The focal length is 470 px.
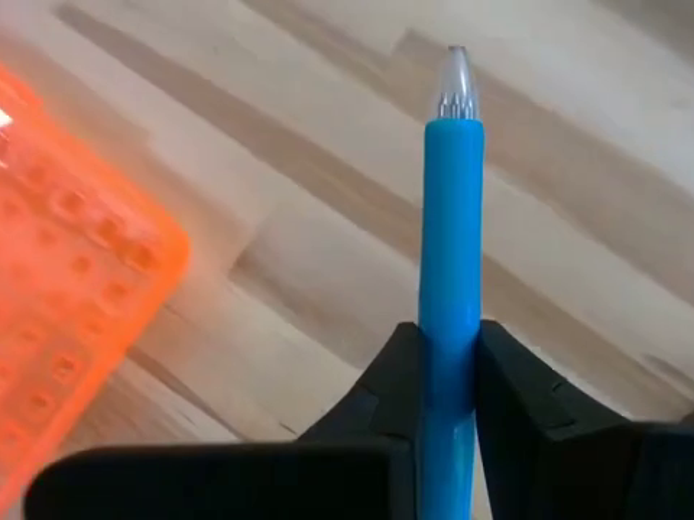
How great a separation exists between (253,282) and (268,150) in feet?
0.160

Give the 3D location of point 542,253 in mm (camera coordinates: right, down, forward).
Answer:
(70, -2, 161)

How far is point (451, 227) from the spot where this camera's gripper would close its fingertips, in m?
0.029

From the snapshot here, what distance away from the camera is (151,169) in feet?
0.599

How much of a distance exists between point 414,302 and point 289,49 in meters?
0.104

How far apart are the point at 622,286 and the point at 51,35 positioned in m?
0.233

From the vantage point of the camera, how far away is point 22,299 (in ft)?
0.609

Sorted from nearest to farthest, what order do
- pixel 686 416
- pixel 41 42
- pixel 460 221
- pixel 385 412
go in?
pixel 385 412 → pixel 460 221 → pixel 686 416 → pixel 41 42

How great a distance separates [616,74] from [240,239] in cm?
14.9

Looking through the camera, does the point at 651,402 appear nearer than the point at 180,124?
Yes

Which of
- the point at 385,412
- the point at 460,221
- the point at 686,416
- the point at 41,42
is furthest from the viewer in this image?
the point at 41,42

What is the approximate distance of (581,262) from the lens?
0.521ft

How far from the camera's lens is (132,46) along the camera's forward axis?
185 mm

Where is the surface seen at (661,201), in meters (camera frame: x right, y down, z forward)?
(0.112, -0.021, 0.155)

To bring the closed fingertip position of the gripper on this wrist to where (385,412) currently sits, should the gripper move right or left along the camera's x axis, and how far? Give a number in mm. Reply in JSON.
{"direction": "left", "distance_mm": 17}

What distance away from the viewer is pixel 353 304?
0.171 metres

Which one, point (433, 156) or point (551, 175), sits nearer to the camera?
point (433, 156)

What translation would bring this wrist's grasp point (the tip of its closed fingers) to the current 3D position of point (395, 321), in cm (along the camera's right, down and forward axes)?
(-0.5, 0.3, 6.1)

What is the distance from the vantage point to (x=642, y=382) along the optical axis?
0.155 metres

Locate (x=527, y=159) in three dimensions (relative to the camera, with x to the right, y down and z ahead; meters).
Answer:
(0.065, -0.036, 0.162)

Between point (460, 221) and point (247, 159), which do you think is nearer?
point (460, 221)

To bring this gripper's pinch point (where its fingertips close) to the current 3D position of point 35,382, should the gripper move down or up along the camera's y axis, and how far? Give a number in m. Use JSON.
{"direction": "down", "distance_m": 0.026}

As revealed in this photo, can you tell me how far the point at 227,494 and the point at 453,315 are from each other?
0.216 ft

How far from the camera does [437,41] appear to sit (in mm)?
168

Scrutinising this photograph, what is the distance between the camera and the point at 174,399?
0.588ft

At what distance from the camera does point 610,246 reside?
15.7cm

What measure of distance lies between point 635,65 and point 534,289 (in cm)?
8.9
